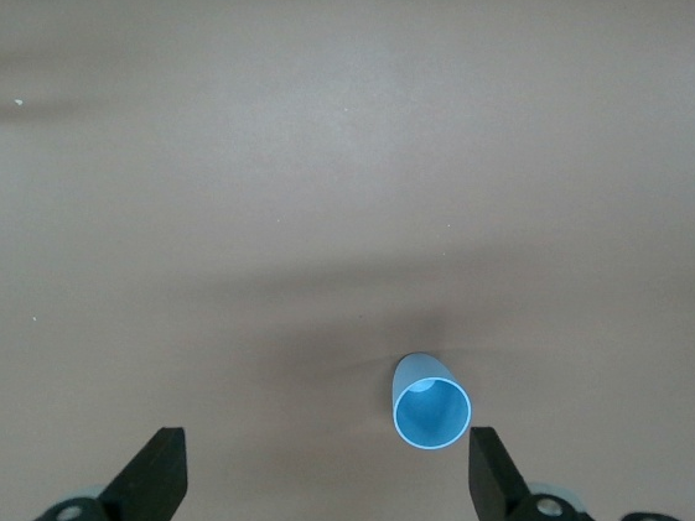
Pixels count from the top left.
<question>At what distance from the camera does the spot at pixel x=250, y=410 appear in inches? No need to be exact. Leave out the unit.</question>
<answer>23</answer>
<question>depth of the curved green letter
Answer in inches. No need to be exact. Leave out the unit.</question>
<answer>not found</answer>
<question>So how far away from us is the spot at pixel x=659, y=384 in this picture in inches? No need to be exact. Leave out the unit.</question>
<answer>23</answer>
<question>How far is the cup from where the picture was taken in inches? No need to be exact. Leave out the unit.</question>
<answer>22</answer>
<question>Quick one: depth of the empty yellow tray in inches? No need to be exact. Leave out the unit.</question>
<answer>no empty yellow tray visible</answer>
